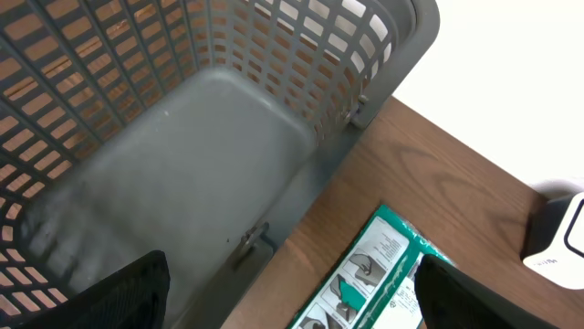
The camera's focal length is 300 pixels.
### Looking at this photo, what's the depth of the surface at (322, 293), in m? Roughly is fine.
approx. 0.39 meters

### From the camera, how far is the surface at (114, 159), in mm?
approx. 395 millimeters

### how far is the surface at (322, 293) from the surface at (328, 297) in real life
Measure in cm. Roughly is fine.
approx. 1 centimeter

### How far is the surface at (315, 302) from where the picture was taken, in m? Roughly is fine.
approx. 0.38 meters

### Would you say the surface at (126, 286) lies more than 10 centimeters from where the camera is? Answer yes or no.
no

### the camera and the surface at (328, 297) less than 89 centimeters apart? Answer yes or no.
yes

